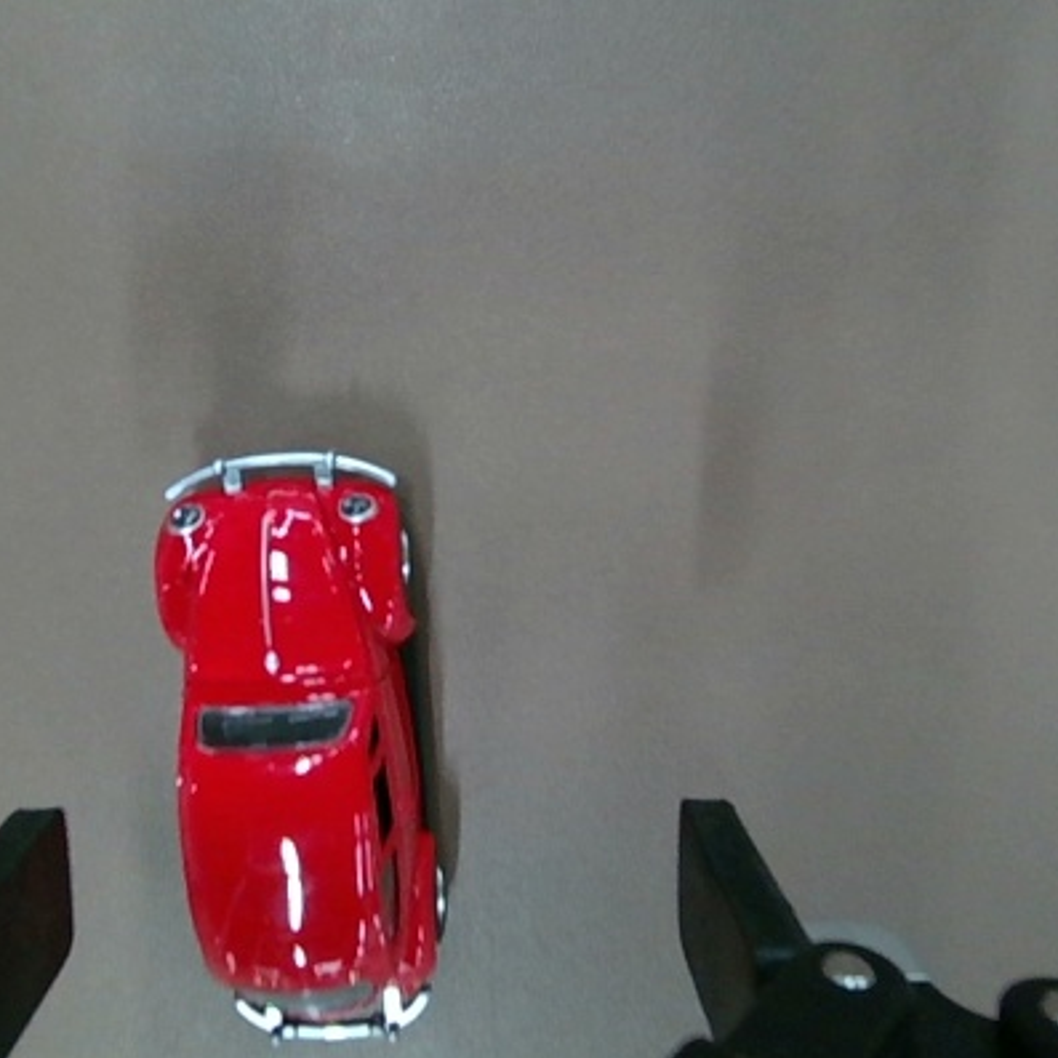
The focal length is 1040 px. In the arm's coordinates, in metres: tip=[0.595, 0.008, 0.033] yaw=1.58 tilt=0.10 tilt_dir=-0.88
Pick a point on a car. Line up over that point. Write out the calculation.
Car: at (281, 555)
Going straight down, the gripper lands at: (388, 794)
Gap right in the picture ≈ -0.018 m
Gap up in the picture ≈ 0.040 m
Picture right, in the arm's axes = (cos(yaw), sin(yaw)) = (cos(1.58), sin(1.58)) = (-0.009, 1.000)
Picture up, in the arm's axes = (-sin(yaw), cos(yaw)) = (-1.000, -0.009)
Move = gap right * picture right + gap up * picture up = -0.018 * (-0.009, 1.000) + 0.040 * (-1.000, -0.009) = (-0.040, -0.018) m
Target = tip + move = (0.595, 0.008) + (-0.040, -0.018) = (0.555, -0.010) m
Distance to move = sqrt((-0.040)^2 + (-0.018)^2) = 0.044 m
Lined up before moving (within 0.02 m)? 0.044 >= 0.02, so no
